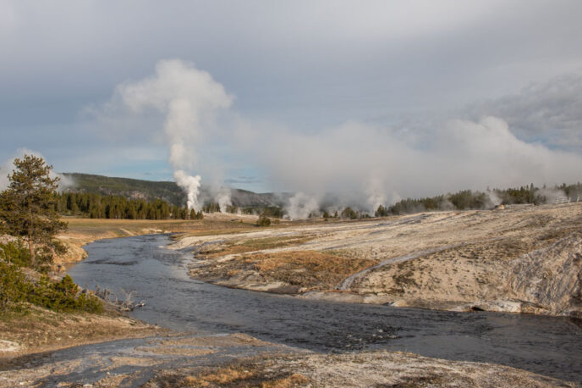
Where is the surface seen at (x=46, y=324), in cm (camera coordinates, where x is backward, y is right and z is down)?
(-1895, -1176, 631)

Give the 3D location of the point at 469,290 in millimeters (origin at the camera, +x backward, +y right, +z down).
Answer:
(-31895, 14194, 7684)

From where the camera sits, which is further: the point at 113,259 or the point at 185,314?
the point at 113,259

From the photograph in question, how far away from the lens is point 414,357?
16.5 m

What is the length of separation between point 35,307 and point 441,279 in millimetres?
29173

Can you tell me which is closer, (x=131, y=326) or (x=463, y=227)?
(x=131, y=326)

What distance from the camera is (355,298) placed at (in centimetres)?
3258

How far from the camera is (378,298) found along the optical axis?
3220 centimetres

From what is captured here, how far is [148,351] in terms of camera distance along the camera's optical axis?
1652cm

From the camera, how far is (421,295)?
32.2 meters

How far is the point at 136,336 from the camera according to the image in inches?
785

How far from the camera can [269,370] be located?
521 inches

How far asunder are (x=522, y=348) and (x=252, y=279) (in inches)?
1018

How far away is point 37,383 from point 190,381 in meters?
4.63

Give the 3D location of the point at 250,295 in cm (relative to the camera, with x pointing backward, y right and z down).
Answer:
(-3545, -359, 906)

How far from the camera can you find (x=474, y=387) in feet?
40.0

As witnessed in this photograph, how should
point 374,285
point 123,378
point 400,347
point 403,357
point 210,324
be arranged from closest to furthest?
1. point 123,378
2. point 403,357
3. point 400,347
4. point 210,324
5. point 374,285

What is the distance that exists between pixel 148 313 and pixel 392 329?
657 inches

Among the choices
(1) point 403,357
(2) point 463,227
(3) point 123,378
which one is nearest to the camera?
(3) point 123,378

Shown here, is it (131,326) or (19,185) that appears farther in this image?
(19,185)

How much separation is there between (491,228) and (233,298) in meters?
32.2

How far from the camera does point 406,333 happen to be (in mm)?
23107

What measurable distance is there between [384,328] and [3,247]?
77.0 feet
